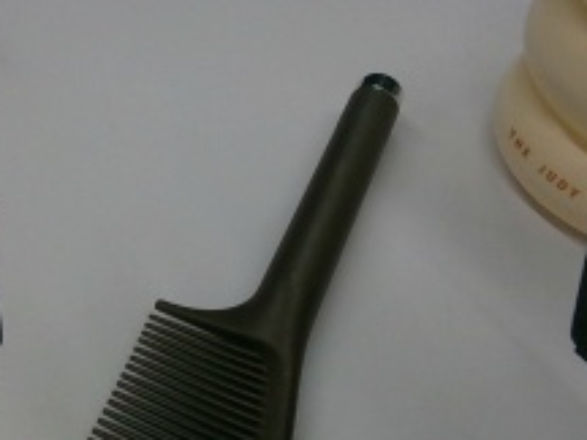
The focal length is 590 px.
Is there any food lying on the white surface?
No, there is no food in view.
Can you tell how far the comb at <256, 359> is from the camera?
15.8 cm
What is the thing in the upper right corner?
A rounded cream-coloured object with lettering
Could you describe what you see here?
A dark comb with a thick handle lies diagonally on a plain white surface, with its teeth running off the bottom of the view. To the upper right is part of a rounded, cream-coloured object with small orange-brown lettering. Bits of something dark show at the left and right edges.
